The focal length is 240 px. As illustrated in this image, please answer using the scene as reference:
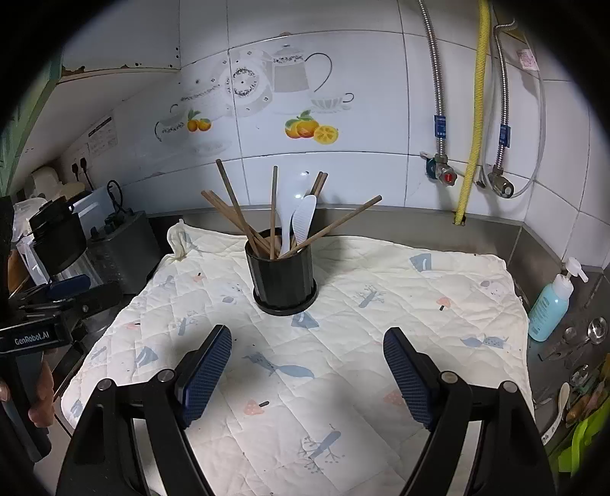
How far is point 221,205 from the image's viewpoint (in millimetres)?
348

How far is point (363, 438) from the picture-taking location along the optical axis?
0.205 m

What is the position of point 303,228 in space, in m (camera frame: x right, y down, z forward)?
(-0.004, -0.050, 0.337)

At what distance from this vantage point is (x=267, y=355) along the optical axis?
31.7 cm

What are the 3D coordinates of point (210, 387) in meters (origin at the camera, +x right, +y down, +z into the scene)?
(-0.041, 0.054, 0.085)

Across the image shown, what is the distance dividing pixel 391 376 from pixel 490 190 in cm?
41.8

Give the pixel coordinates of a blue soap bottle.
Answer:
(553, 309)

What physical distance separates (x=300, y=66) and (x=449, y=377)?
1.536ft

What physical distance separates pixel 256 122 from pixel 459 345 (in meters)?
0.525

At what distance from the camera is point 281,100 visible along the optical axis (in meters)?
0.356

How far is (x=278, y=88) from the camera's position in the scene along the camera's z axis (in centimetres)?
34.1

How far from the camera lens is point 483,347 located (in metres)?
0.268

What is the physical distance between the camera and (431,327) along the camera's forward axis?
322 millimetres

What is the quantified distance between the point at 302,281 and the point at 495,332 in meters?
0.337

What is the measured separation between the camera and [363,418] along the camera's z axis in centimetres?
22.6

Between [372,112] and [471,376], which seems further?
[372,112]

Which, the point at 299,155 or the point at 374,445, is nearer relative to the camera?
the point at 374,445

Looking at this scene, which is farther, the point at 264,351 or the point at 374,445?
the point at 264,351
